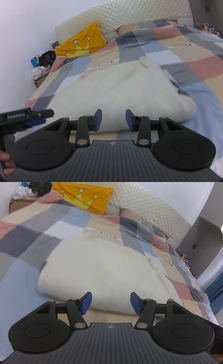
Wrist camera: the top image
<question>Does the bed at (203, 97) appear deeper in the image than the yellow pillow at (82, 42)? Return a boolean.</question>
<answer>False</answer>
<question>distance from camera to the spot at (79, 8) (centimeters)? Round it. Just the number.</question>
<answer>97</answer>
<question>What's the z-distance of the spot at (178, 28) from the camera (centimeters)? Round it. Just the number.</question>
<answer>64</answer>
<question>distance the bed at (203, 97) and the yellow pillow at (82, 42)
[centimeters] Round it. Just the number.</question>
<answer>113</answer>
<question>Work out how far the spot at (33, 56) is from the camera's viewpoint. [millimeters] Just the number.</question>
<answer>1216</answer>
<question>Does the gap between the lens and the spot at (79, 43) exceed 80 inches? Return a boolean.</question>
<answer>False</answer>
